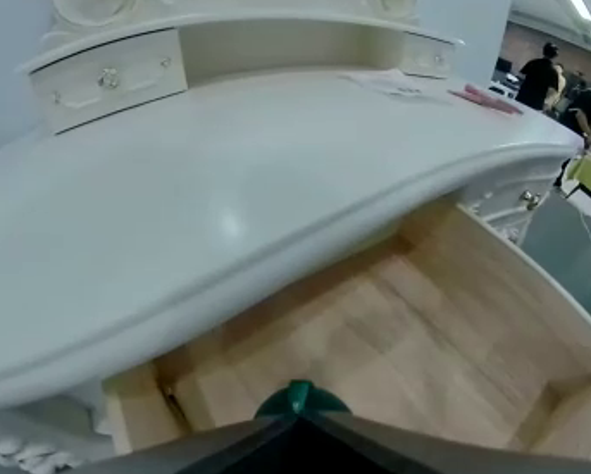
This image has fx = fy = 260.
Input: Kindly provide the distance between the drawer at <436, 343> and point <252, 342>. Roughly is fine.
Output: Approx. 6 inches
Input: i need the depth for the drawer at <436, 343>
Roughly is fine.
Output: Approx. 8 inches
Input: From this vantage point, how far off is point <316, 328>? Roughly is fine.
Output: Approx. 8 inches
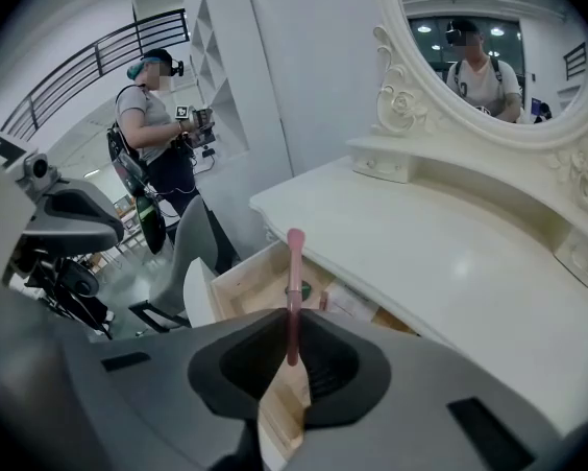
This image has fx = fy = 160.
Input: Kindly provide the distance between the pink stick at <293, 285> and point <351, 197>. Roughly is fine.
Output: Approx. 11 inches
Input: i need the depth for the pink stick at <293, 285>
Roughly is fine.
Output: Approx. 5 inches
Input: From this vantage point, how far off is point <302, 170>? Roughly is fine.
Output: Approx. 37 inches
